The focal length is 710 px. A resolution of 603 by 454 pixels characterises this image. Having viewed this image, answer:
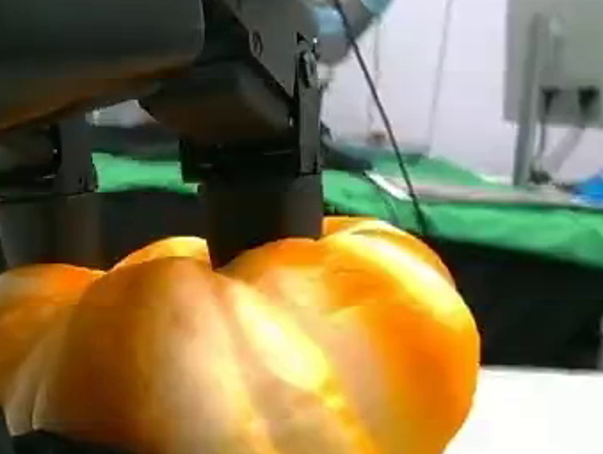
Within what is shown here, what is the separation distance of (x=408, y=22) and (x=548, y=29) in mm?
503

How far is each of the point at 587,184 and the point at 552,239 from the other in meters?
0.566

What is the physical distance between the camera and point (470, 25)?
1.977 m

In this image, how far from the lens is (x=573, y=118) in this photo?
1510 millimetres

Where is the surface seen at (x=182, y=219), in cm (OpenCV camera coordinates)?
(-13.9, -0.8, 80.6)

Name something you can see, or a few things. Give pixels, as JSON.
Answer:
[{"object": "bread", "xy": [260, 374]}]

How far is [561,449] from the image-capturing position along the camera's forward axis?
44.9cm

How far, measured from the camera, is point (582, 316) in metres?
0.937

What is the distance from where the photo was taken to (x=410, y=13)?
6.389 feet

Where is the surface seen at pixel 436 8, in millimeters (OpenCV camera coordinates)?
(356, -588, 1954)

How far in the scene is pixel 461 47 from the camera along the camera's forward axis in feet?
6.520

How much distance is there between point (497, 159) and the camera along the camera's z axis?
2080mm

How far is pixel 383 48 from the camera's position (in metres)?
1.958
